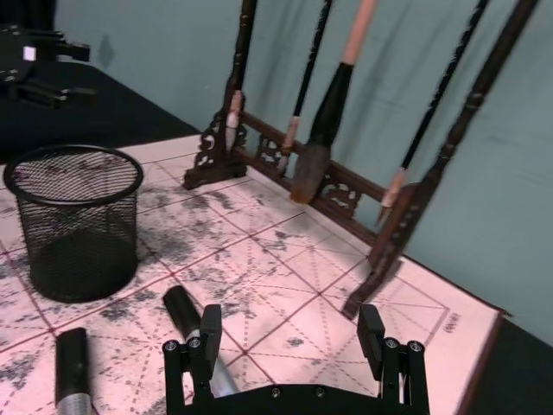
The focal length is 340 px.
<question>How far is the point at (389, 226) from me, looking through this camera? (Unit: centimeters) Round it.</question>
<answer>It's about 31 centimeters away.</answer>
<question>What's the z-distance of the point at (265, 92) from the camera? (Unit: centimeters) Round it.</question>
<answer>I'd say 51 centimeters.</answer>
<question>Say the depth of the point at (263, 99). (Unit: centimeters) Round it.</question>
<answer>Maybe 51 centimeters.</answer>
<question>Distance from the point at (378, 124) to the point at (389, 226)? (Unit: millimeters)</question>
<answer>approx 161 millimeters</answer>
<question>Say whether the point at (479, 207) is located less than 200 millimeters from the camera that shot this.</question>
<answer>No</answer>
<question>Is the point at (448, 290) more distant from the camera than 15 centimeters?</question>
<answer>Yes</answer>
